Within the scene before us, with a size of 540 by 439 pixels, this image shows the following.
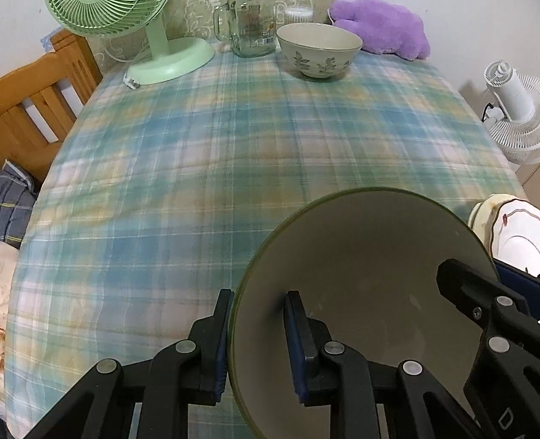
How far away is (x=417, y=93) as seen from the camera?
34.5cm

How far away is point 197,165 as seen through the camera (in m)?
0.26

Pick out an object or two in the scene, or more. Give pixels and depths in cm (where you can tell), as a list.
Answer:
- floral bowl (319,48): 27.2 cm
- wooden bed (8,119)
- glass jar (249,18)
- purple plush (382,28): 36.9 cm
- green fan (118,4)
- large green-rimmed bowl (365,272): 13.2 cm

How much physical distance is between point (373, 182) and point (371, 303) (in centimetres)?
15.1

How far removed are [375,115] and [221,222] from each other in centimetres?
24.3

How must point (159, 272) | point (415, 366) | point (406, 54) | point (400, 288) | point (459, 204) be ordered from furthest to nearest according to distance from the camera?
point (406, 54) > point (459, 204) > point (159, 272) > point (400, 288) > point (415, 366)

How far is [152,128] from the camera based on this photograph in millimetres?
299

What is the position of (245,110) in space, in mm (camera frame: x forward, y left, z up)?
(308, 30, 137)

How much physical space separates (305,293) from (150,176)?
0.701ft

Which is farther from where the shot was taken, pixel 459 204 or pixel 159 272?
pixel 459 204

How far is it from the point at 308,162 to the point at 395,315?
17.5 cm

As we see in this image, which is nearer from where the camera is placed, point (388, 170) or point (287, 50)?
point (388, 170)

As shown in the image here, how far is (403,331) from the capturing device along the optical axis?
12.6 cm

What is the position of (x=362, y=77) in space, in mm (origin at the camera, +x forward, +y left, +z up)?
(359, -151, 229)

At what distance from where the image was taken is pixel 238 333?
87 mm

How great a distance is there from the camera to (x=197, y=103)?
321mm

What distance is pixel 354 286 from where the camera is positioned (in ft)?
0.44

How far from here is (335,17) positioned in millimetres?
388
